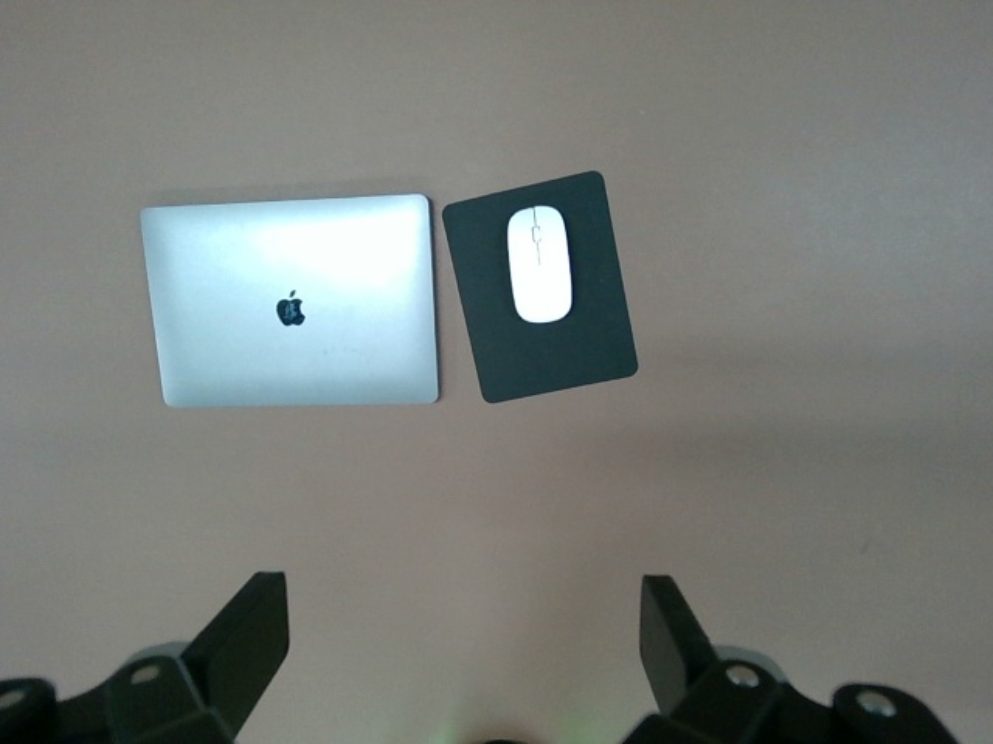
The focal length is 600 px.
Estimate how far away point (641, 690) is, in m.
0.681
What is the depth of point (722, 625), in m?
0.661
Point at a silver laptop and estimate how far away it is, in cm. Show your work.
Position in the image: (290, 303)
Edge pixels: (153, 311), (432, 297)
Size in the image = sqrt((432 - 153)^2 + (311 - 297)^2) = 279 px
Real size ≈ 30.1 cm
Depth = focal length * real size / size in the image = 600 * 30.1 / 279 = 64.7 cm
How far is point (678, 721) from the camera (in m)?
0.088
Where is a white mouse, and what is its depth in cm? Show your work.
Position in the image: (536, 231)
Edge pixels: (534, 206), (545, 320)
Size in the image = sqrt((545 - 534)^2 + (320 - 206)^2) = 115 px
Real size ≈ 11.1 cm
Depth = focal length * real size / size in the image = 600 * 11.1 / 115 = 57.9 cm
